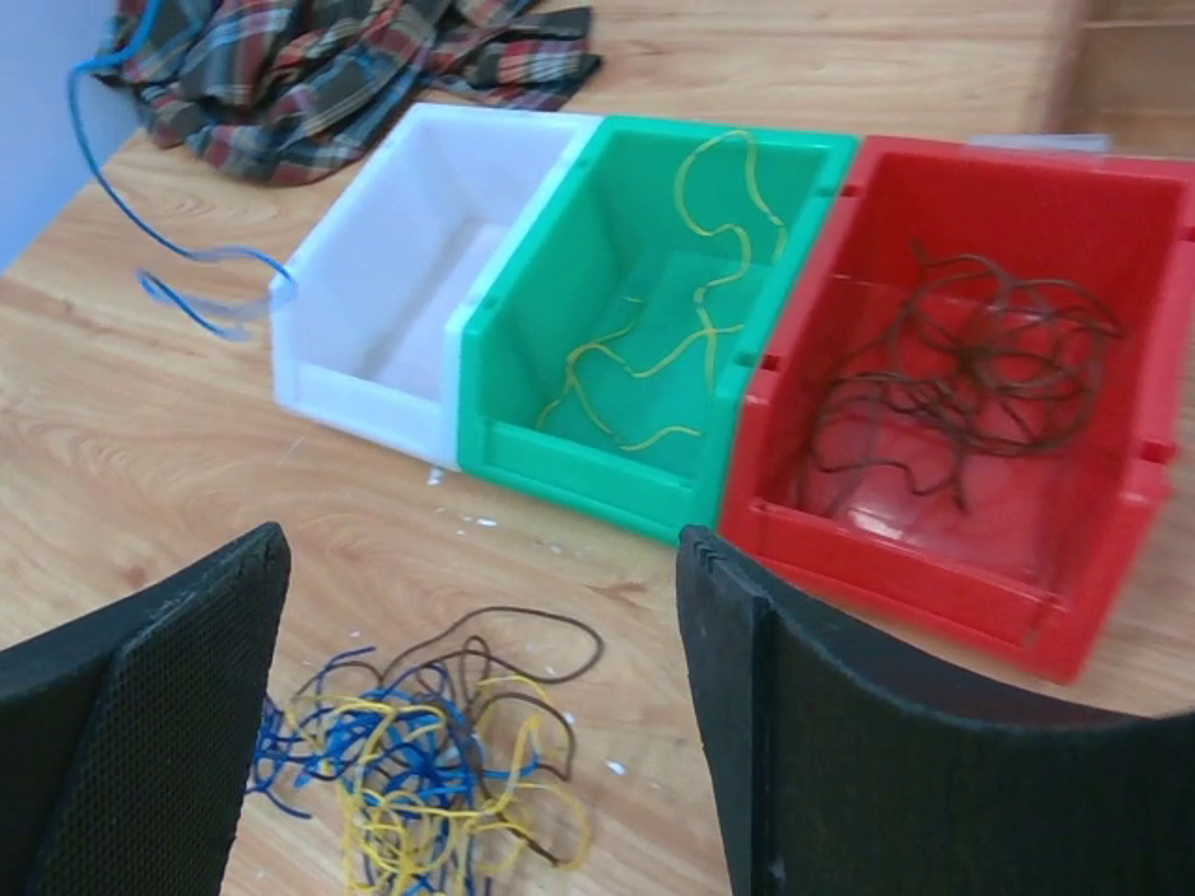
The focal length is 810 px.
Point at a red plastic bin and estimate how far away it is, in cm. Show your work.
Position in the image: (1102, 228)
Edge pixels: (893, 616), (1062, 155)
Span in the image = √((1062 − 893)² + (616 − 155)²) = 491 px
Physical span ≈ 18.1 cm
Distance from the camera = focal length × physical span ÷ span in the image = 810 × 18.1 ÷ 491 = 29.9 cm
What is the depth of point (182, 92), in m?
0.647
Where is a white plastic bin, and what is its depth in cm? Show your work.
Position in the image: (398, 260)
Edge pixels: (343, 431), (478, 109)
Span in the image = √((478 − 343)² + (431 − 109)²) = 349 px
Physical span ≈ 18.6 cm
Distance from the camera = focal length × physical span ÷ span in the image = 810 × 18.6 ÷ 349 = 43.2 cm
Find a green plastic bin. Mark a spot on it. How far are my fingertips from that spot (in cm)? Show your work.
Where the fingertips would meet: pixel (483, 549), depth ≈ 14.9 cm
Green plastic bin: pixel (553, 443), depth ≈ 33.6 cm
Forward = object depth − fingertip depth = 33.6 − 14.9 = 18.7 cm
Right of the fingertips ≈ 2.2 cm
Down from the fingertips ≈ -2.0 cm
Distance = √(forward² + right² + down²) = √(18.7² + 2.2² + (-2.0)²) = 18.9 cm
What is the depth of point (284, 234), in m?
0.558
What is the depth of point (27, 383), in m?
0.557
